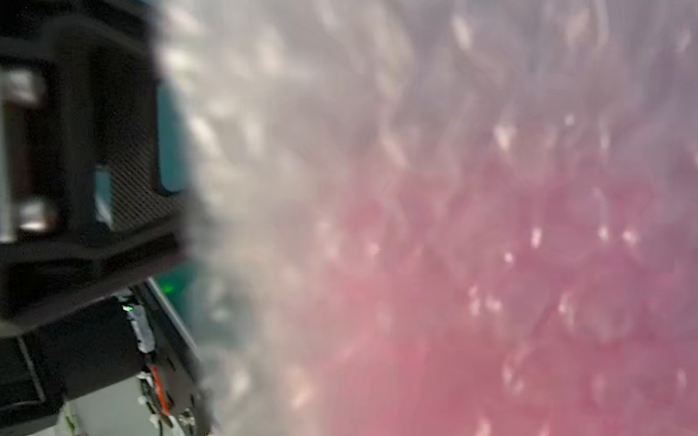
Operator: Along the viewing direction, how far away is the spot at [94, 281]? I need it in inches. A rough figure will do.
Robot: approximately 5 inches
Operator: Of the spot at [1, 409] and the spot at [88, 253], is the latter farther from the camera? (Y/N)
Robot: N
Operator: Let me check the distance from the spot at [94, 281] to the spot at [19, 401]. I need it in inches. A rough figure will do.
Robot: approximately 15 inches
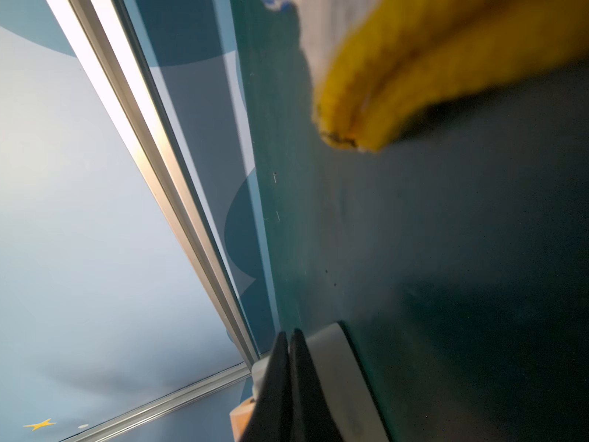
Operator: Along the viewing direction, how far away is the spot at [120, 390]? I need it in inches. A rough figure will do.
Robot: approximately 22 inches
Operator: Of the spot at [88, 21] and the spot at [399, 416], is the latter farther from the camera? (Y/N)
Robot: N
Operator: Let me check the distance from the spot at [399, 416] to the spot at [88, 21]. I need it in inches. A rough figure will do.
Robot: approximately 9 inches
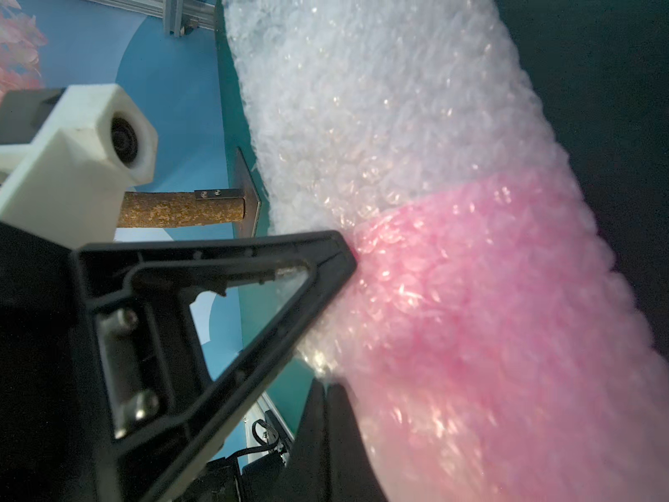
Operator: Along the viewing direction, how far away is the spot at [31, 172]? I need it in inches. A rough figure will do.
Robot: approximately 3 inches
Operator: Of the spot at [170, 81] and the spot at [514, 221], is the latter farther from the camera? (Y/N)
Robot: N
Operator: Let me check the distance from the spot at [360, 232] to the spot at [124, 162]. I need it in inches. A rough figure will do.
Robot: approximately 4 inches
